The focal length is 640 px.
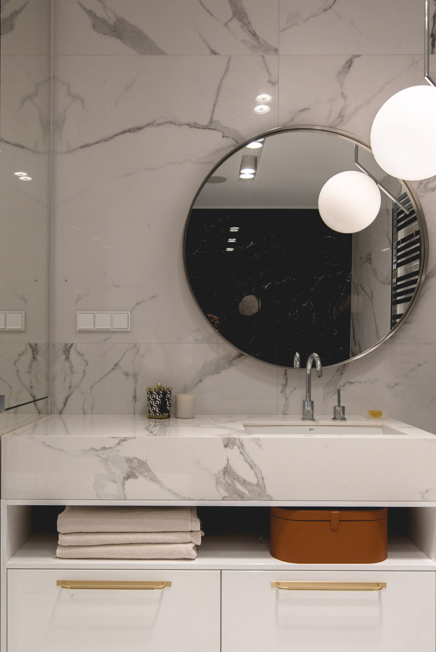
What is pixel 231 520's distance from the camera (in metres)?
2.23

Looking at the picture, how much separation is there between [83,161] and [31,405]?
0.92 meters

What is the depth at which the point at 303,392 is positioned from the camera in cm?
234

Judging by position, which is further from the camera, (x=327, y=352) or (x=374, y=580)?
(x=327, y=352)

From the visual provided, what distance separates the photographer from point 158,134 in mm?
2397

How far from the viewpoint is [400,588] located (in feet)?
5.84

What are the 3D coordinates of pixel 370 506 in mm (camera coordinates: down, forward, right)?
(535, 1843, 449)

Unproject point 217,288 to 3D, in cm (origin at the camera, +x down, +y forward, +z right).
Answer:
(-13, 235, 0)

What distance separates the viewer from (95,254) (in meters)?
2.38

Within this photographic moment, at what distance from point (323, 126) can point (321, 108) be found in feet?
0.22

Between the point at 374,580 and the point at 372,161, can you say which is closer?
the point at 374,580

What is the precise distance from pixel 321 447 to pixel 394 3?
169 cm

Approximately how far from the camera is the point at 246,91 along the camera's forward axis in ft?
7.85

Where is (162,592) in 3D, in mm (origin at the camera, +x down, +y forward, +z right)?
(761, 1778, -157)

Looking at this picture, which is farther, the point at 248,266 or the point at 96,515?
the point at 248,266

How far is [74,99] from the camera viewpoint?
241 centimetres

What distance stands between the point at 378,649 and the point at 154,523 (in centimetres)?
73

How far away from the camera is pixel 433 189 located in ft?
7.80

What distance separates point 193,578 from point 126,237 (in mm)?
1240

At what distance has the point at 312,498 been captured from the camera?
5.86 ft

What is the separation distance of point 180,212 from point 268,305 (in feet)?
1.58
